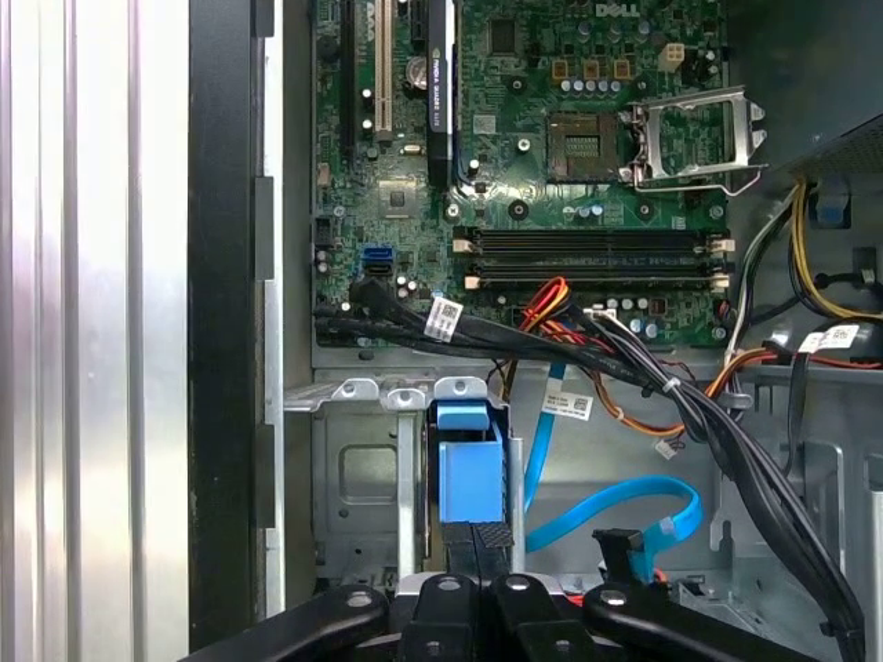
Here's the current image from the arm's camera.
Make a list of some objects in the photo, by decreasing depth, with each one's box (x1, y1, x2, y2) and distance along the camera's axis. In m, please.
1. green motherboard: [313, 0, 728, 346]; 0.324 m
2. metal CPU socket bracket: [619, 87, 767, 197]; 0.321 m
3. black RAM slot: [339, 0, 356, 164]; 0.315 m
4. black RAM slot: [458, 229, 719, 258]; 0.312 m
5. black RAM slot: [468, 263, 716, 290]; 0.307 m
6. yellow cable: [791, 182, 883, 319]; 0.303 m
7. black cable bundle: [316, 280, 865, 662]; 0.217 m
8. blue plastic drive latch: [436, 401, 505, 523]; 0.179 m

